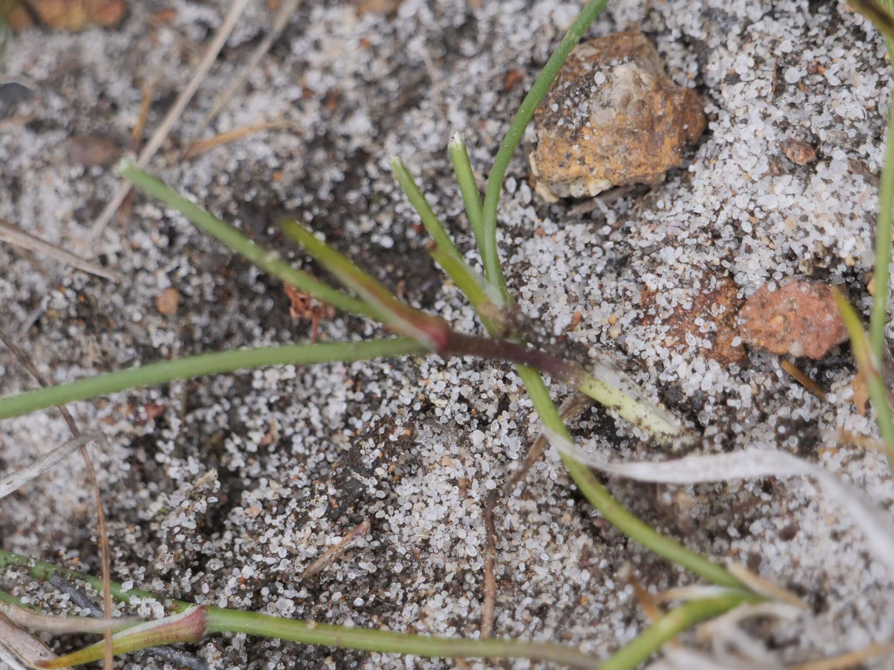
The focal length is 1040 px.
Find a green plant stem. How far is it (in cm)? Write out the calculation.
Location: (242, 243)
Edge pixels: (117, 168), (378, 318)
Size in pixels = √((378 - 117)² + (318 - 168)²) = 301 px
Actual size ≈ 1.3 cm
Depth = focal length · actual size / size in pixels = 1040 · 1.3 / 301 = 4.5 cm
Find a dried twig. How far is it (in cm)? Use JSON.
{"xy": [488, 568], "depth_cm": 5.2}
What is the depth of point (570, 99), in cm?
5.5
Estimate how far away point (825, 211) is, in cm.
5.2
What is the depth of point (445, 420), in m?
0.055
